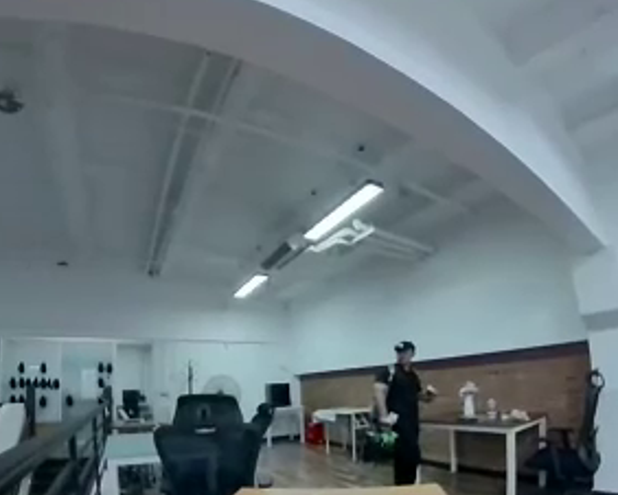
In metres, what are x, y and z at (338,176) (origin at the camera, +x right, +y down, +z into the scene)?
(0.309, -0.763, 3.645)

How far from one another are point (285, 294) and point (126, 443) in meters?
4.353

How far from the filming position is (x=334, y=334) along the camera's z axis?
17.721ft

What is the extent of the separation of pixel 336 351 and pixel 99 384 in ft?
13.577

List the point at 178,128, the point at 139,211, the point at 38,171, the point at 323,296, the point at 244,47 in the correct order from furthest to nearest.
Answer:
the point at 323,296
the point at 139,211
the point at 38,171
the point at 178,128
the point at 244,47

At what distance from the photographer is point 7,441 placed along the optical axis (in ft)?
9.011

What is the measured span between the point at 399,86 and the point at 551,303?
278.0 cm

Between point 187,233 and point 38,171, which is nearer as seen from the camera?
point 38,171

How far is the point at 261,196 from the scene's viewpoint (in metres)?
3.975

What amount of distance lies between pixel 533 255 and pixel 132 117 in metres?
3.936

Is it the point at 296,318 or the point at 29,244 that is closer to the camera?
the point at 29,244

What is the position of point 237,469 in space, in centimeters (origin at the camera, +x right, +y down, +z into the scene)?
(-34.6, 101.5, 128.3)

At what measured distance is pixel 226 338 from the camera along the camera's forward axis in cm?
546.7

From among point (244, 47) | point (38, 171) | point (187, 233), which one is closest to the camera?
point (244, 47)

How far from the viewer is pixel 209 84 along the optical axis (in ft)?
8.509

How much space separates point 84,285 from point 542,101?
6.118m

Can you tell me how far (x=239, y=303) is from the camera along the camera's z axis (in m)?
5.774

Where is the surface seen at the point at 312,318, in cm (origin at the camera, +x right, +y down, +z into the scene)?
(5.9, 128.1, 595.2)

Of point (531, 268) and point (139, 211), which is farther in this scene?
point (139, 211)

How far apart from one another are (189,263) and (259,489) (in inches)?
194.83

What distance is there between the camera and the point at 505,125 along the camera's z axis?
1523 millimetres

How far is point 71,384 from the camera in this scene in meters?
4.579

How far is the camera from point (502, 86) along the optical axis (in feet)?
5.913
